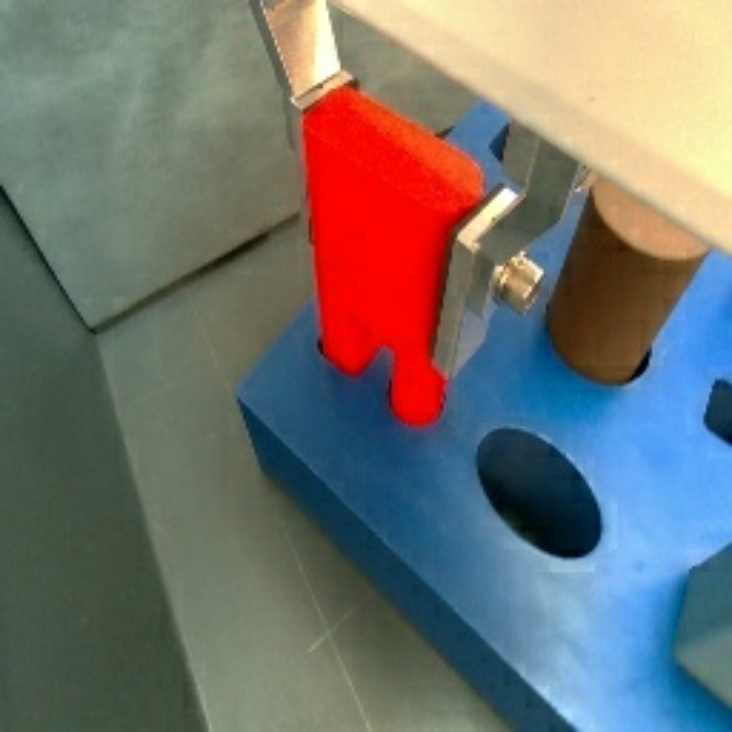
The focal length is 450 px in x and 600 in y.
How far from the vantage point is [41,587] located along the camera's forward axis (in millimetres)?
136

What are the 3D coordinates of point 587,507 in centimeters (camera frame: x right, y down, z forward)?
(8.3, 3.7, 16.0)

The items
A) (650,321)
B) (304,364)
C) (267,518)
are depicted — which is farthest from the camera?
(267,518)

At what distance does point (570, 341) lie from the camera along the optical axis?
0.176 m

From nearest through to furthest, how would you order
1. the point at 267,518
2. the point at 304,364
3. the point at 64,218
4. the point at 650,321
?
the point at 650,321 < the point at 304,364 < the point at 267,518 < the point at 64,218

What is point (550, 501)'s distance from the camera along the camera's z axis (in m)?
0.181

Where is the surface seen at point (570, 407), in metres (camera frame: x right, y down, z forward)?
(0.082, 0.011, 0.172)

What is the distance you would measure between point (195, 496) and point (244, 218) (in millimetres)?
132

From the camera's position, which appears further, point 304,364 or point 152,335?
point 152,335

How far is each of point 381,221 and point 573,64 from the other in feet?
0.199

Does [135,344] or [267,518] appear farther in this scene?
[135,344]

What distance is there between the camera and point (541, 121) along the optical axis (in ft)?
0.223

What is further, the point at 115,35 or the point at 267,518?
the point at 115,35

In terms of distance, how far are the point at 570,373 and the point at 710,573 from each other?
67 mm

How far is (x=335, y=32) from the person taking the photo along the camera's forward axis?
0.943 ft

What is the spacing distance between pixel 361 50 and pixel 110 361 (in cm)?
21.5

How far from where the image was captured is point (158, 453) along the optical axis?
8.74 inches

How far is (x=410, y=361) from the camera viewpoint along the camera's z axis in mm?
143

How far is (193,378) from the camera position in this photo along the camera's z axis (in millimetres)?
242

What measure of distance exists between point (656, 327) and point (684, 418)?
0.035 metres

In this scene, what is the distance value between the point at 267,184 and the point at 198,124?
0.152 feet

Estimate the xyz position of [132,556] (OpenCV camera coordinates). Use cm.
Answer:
(-9.4, 5.9, 18.6)

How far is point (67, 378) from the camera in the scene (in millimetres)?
207
